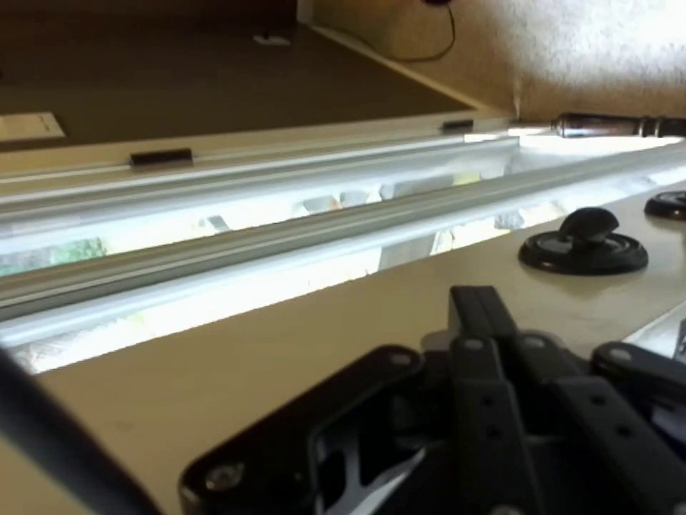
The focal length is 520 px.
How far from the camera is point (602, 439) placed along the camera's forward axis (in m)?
0.084

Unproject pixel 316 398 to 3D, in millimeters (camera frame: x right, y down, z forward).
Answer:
(-5, 29, 107)

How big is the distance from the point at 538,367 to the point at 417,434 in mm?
33

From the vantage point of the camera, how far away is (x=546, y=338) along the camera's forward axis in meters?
0.127

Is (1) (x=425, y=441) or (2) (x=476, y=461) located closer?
(2) (x=476, y=461)

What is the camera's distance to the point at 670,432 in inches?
4.08

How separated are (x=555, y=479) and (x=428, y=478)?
0.069ft

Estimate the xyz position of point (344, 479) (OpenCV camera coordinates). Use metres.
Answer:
(0.000, 0.044, 0.104)

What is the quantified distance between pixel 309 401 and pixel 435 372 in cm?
3.4

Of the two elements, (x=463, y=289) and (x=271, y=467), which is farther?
(x=463, y=289)

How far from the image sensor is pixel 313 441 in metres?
0.095

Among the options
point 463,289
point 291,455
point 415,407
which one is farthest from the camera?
point 463,289

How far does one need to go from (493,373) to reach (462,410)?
1.9 cm

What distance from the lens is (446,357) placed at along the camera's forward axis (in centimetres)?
13.0

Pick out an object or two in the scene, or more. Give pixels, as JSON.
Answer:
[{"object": "thumb-turn", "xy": [584, 247]}]

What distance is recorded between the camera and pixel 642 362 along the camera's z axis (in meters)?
0.112

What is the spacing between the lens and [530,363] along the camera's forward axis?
0.383 feet

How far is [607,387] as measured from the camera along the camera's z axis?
0.098 metres
